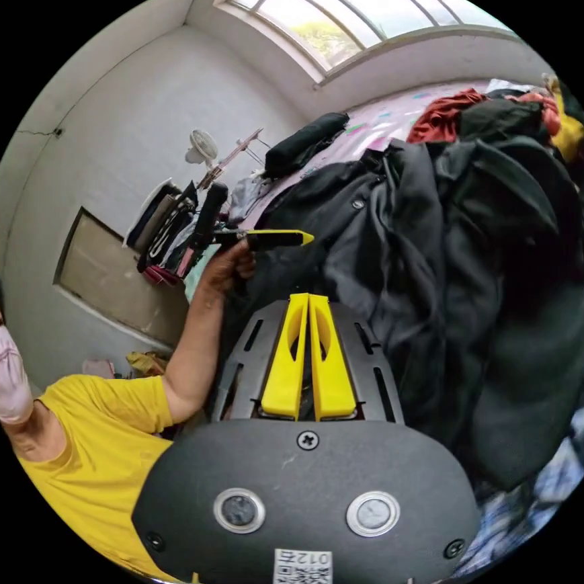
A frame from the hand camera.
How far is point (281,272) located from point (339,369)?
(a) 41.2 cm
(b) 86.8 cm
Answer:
(a) 41.2 cm
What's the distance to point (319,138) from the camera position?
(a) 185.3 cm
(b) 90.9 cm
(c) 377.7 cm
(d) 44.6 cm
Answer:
(b) 90.9 cm
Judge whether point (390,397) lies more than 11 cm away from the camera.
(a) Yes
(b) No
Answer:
(b) No
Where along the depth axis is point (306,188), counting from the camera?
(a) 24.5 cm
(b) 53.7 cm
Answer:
(b) 53.7 cm
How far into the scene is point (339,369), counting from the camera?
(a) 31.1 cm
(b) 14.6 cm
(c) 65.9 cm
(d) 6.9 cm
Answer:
(d) 6.9 cm
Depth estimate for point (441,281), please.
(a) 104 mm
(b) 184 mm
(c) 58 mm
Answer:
(b) 184 mm
